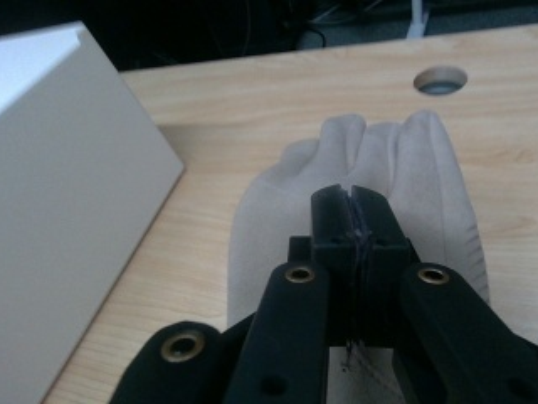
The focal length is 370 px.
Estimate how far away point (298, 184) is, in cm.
21.2
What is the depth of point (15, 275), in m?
0.22
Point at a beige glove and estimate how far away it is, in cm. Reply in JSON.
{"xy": [389, 157], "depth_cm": 21.1}
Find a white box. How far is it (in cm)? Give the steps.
Pixel: (68, 167)
Edges: (68, 26), (68, 356)
Apparent size = 356 - 26 = 330 px
True size ~ 23.6 cm
Distance from the camera = focal length * true size / apparent size = 370 * 23.6 / 330 = 26.5 cm
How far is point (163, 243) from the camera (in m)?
0.31
